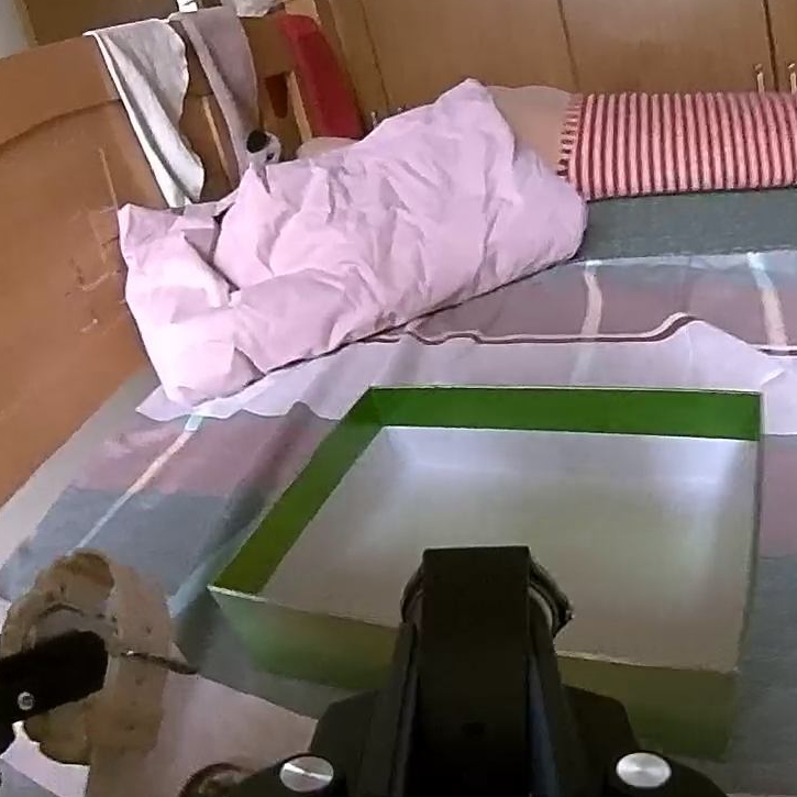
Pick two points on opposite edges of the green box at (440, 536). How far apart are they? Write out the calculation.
Real size ≈ 29.0 cm
Edge pixels: (266, 513), (750, 577)
Size in the image = sqrt((750 - 266)^2 + (577 - 513)^2) = 488 px
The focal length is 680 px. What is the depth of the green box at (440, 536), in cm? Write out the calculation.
Depth = focal length * real size / size in the image = 680 * 29.0 / 488 = 40.4 cm
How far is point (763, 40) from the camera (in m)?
0.975
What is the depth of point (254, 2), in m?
1.083
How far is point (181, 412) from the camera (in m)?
0.691
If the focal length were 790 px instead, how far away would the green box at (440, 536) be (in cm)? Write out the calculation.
Depth = focal length * real size / size in the image = 790 * 29.0 / 488 = 46.9 cm
